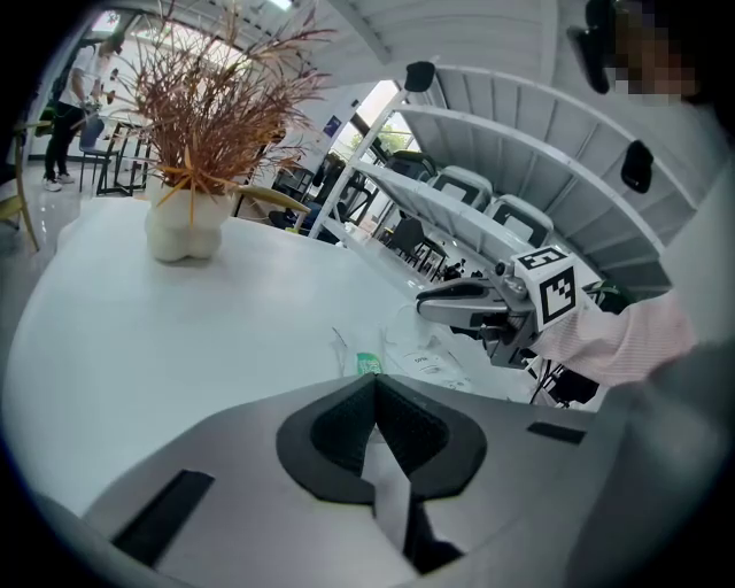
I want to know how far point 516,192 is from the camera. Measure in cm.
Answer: 77.7 centimetres
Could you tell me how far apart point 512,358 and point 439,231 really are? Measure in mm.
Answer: 1135 millimetres
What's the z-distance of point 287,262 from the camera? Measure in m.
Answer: 0.283 metres
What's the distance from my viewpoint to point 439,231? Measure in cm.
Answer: 115.7 centimetres
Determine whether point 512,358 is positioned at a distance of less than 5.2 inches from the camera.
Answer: no
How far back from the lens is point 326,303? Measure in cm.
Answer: 25.3 centimetres
